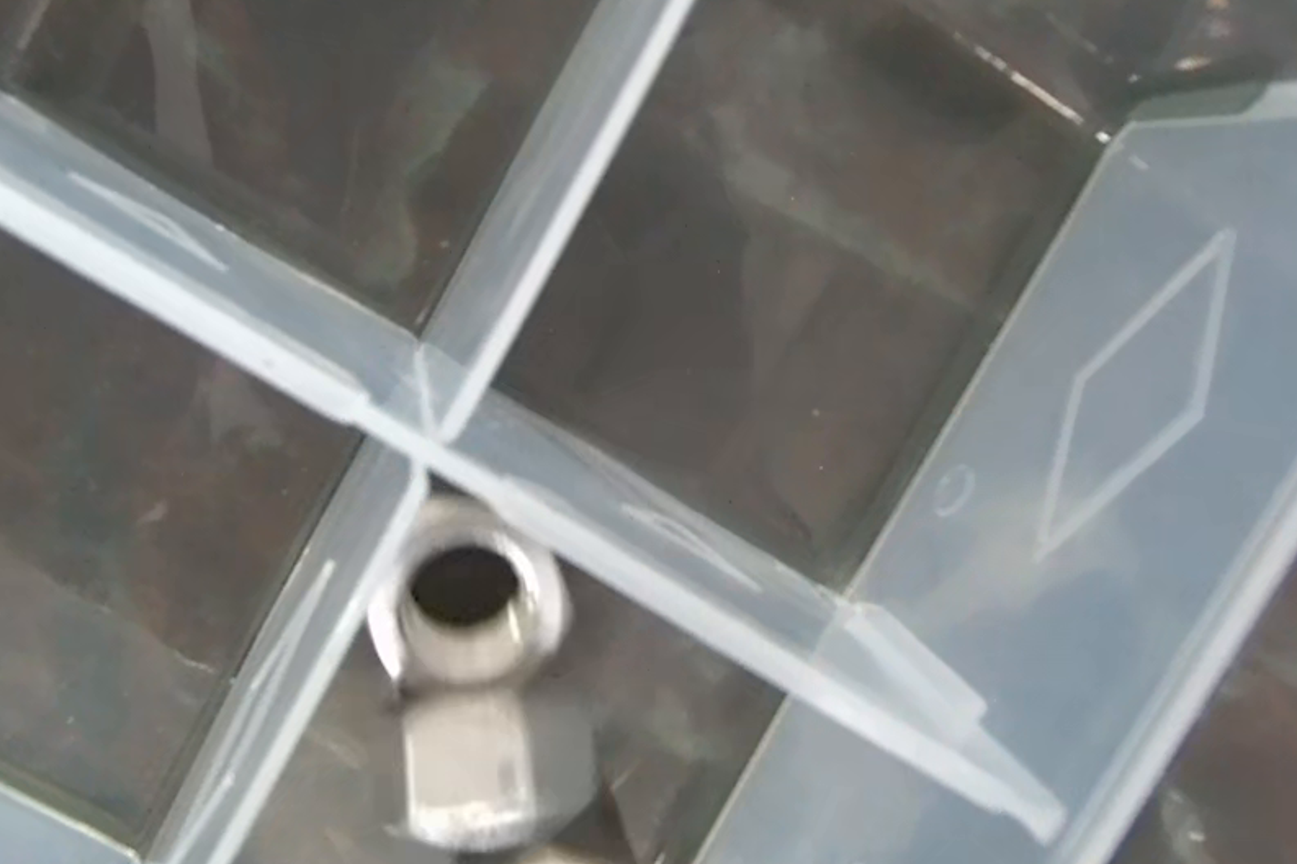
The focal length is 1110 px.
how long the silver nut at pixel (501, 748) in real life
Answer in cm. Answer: 2.4 cm.
